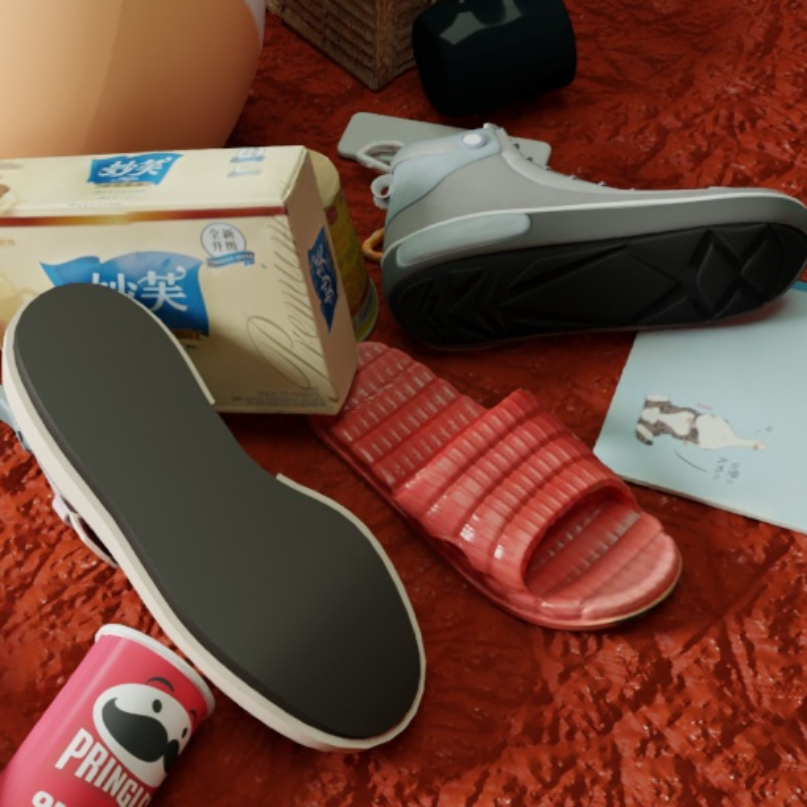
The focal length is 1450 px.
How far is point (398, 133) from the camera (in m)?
1.015
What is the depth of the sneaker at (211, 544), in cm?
77.2
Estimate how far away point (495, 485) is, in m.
0.773
